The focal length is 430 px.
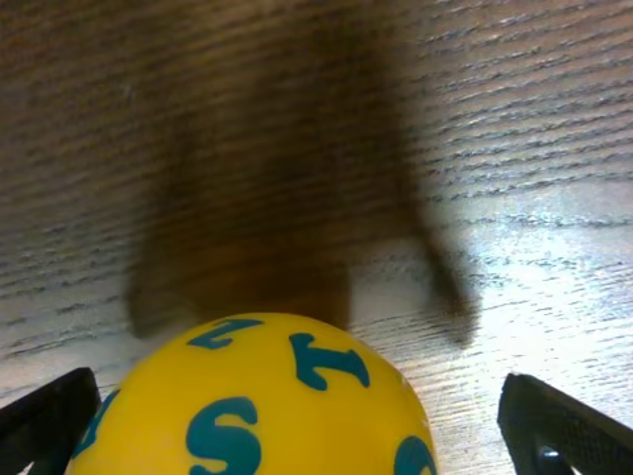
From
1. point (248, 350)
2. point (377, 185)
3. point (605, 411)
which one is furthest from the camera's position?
point (605, 411)

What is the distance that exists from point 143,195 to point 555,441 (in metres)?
0.092

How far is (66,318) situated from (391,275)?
7.7 cm

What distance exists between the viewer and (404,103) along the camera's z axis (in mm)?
81

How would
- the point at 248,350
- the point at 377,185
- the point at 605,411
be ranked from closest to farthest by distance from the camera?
the point at 248,350
the point at 377,185
the point at 605,411

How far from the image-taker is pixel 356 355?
7.1 centimetres

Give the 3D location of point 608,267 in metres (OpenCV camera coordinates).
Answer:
(0.067, 0.007, 0.098)

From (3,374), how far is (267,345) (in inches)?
3.33

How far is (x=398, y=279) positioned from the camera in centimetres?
9.8

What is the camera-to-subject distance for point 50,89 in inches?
3.07

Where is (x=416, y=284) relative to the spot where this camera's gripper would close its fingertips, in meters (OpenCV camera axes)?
(0.025, -0.024, 0.004)

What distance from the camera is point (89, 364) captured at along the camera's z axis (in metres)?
0.106

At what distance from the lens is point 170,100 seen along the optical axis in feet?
0.261

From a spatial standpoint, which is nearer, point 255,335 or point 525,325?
point 255,335

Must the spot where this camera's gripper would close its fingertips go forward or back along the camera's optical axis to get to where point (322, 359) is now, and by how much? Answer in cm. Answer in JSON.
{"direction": "back", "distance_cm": 2.9}

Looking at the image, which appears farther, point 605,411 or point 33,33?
point 605,411

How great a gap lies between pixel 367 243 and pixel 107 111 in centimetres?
5.8

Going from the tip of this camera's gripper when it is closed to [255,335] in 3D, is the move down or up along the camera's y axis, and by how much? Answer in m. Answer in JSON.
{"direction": "up", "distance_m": 0.019}

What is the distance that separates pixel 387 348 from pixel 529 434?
0.035 m

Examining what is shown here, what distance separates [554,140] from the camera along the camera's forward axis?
0.085 meters

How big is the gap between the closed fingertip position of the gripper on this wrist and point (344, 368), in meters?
0.032

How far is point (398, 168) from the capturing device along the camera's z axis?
87mm

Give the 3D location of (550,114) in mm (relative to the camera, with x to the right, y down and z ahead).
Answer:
(45, -24, 83)

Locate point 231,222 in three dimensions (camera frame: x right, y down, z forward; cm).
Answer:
(-1.8, -0.3, 9.1)

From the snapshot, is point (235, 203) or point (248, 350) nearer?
point (248, 350)

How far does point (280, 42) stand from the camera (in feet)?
0.249

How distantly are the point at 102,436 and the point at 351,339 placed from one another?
4.2 cm
